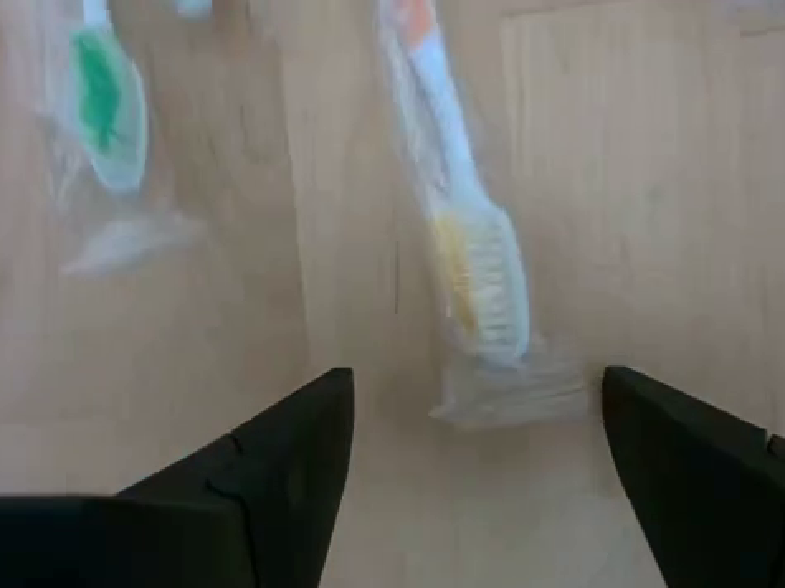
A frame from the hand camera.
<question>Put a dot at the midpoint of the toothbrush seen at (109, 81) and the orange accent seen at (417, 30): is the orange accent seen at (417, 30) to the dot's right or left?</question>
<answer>Right</answer>
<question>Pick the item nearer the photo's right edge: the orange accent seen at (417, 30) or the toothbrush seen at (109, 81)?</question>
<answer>The orange accent</answer>
